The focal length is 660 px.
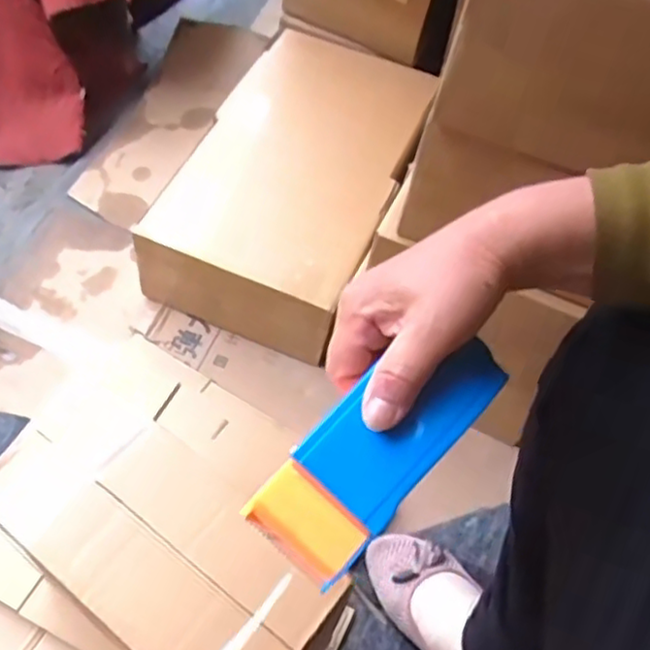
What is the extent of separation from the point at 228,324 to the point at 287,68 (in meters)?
0.444

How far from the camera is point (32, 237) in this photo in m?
0.980

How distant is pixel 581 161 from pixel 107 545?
465 millimetres

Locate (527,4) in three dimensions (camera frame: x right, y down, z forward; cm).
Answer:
(14.2, -22.5, 48.7)

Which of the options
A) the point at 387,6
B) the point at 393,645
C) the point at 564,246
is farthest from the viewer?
the point at 387,6

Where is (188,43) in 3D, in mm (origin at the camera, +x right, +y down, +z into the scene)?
(-264, -542, 1300)

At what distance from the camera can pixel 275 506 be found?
1.096ft

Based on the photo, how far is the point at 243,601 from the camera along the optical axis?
0.432 m

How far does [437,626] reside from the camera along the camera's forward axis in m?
0.623

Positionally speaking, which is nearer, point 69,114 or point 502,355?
point 502,355

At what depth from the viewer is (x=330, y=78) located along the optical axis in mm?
1056

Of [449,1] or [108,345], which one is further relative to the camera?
[449,1]

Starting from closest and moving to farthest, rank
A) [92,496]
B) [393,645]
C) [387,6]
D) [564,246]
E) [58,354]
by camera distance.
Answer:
[564,246] < [92,496] < [393,645] < [58,354] < [387,6]

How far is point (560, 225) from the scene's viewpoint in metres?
0.340

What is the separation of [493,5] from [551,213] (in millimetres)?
224

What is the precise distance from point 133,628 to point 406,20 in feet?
3.272

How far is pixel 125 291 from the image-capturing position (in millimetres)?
927

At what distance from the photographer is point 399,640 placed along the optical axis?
0.676 meters

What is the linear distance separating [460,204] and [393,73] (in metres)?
0.551

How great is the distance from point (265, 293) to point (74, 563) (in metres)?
0.425

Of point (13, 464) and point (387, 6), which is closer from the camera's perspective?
point (13, 464)

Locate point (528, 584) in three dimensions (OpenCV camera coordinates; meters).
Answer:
(0.156, 0.200, 0.509)

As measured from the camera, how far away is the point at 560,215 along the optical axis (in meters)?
0.342
